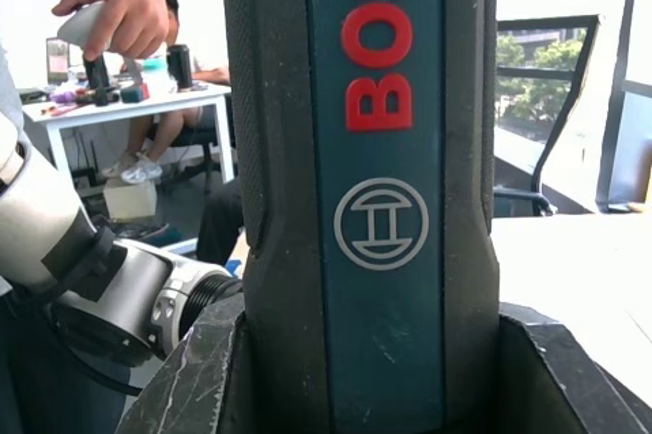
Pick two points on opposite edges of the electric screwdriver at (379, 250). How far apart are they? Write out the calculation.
Real span ≈ 3.3 cm
Edges: (250, 252), (491, 250)
Span in pixels = √((491 - 250)² + (252 - 250)²) = 241 px
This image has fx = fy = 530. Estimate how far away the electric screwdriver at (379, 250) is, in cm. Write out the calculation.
Distance from the camera = focal length × real span / span in pixels = 530 × 3.3 / 241 = 7.3 cm
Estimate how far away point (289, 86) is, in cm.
6.4
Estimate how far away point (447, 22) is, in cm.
6.3
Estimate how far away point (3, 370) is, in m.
0.581
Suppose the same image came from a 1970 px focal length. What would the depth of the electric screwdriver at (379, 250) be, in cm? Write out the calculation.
Distance from the camera = focal length × real span / span in pixels = 1970 × 3.3 / 241 = 27.0 cm
